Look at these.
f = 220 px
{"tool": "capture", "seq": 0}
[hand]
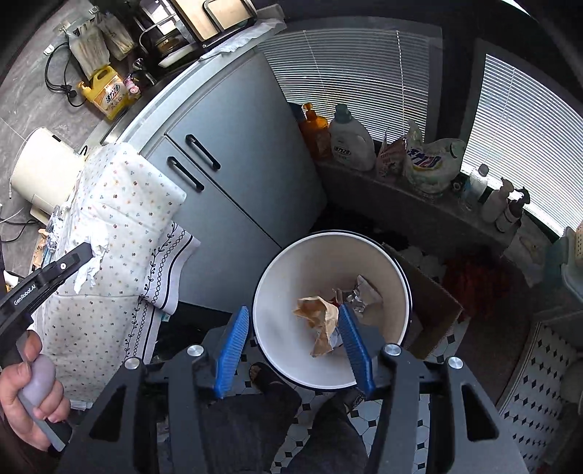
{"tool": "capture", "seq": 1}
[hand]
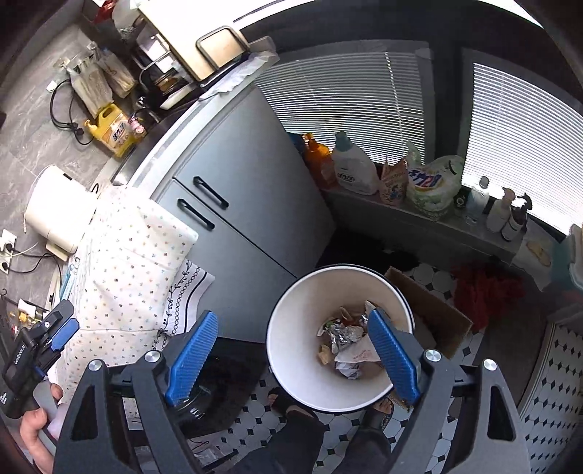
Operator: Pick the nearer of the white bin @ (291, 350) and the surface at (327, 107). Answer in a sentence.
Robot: Weighing the white bin @ (291, 350) against the surface at (327, 107) for camera distance, the nearer is the white bin @ (291, 350).
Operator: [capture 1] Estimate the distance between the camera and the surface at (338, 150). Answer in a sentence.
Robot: The z-distance from the camera to the surface at (338, 150) is 26.0 inches.
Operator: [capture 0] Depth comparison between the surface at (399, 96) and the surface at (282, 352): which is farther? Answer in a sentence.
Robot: Of the surface at (399, 96) and the surface at (282, 352), the more remote from the camera is the surface at (399, 96).
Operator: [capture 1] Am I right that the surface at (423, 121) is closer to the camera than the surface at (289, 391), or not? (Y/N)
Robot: N
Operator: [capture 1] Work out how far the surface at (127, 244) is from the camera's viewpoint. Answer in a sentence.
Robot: The image puts the surface at (127, 244) at a depth of 13.9 inches.
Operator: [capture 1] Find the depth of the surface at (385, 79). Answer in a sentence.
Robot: The camera is separated from the surface at (385, 79) by 16.4 inches.
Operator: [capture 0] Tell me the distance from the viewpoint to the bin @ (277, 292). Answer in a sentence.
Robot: The bin @ (277, 292) has a depth from the camera of 15.4 inches.
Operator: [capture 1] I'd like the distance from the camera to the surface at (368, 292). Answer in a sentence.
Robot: The camera is separated from the surface at (368, 292) by 15.2 inches.
